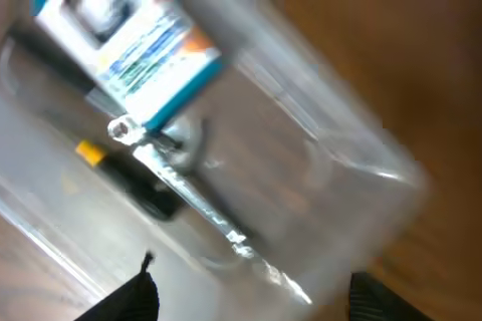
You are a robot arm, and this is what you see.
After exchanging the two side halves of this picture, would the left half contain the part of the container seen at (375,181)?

yes

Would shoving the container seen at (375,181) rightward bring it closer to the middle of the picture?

no

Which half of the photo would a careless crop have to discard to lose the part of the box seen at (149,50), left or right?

left

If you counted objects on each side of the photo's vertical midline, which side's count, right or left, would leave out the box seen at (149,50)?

right

